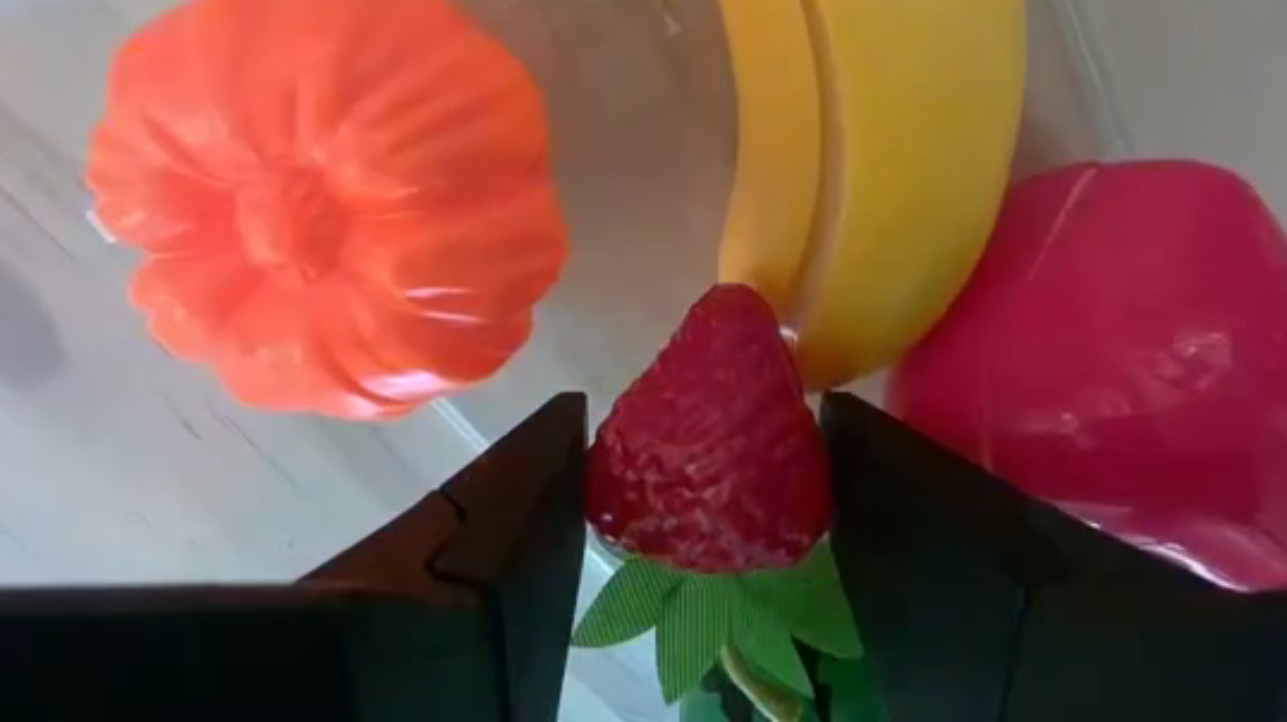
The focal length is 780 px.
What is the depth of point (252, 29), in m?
0.075
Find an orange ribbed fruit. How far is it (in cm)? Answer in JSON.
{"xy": [319, 185], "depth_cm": 7.7}
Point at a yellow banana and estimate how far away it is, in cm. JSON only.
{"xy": [881, 77], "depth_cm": 7.4}
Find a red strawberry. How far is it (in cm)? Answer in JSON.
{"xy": [709, 457], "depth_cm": 8.3}
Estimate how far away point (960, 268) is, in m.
0.088
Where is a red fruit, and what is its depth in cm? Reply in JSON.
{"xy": [1154, 378], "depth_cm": 8.2}
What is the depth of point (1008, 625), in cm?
6.1
